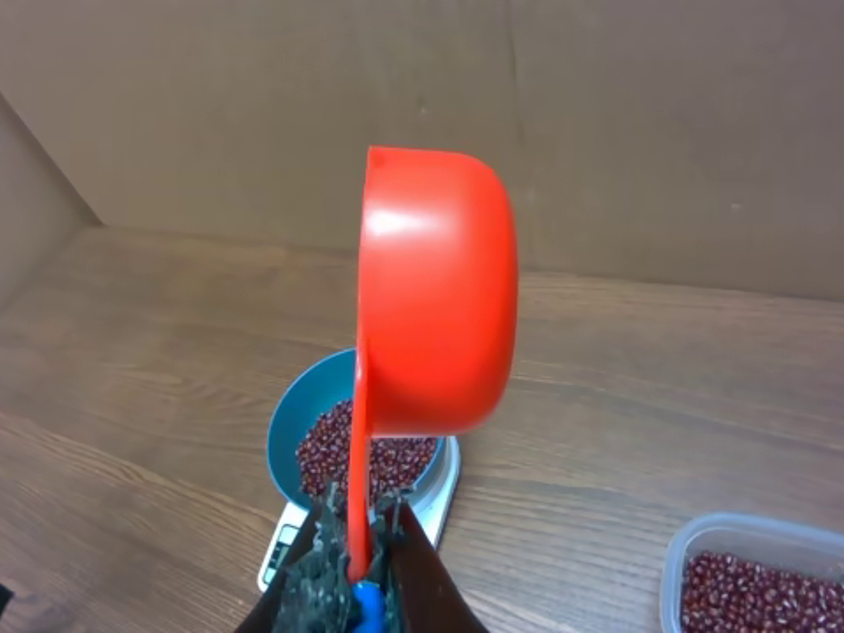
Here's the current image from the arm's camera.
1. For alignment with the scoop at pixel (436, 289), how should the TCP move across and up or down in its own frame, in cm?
1.0 centimetres right and 3.8 centimetres up.
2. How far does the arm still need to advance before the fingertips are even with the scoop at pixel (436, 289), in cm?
~0.9 centimetres.
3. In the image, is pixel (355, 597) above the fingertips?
No.
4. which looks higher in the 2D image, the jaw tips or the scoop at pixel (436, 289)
The scoop at pixel (436, 289).
